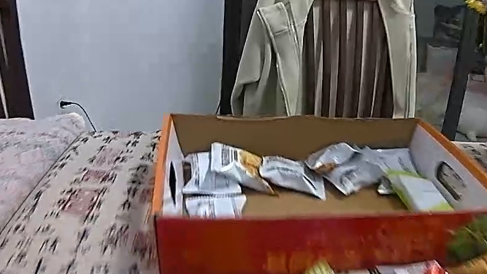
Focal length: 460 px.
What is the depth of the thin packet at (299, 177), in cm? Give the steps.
Physical size ≈ 7.6 cm
Edges: (261, 164), (323, 185)
Size in the image = sqrt((323 - 261)^2 + (185 - 164)^2) = 65 px
Distance = focal length * physical size / size in the image = 460 * 7.6 / 65 = 53.8 cm
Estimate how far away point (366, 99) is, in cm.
133.1
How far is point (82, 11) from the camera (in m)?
1.559
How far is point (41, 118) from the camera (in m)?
1.291
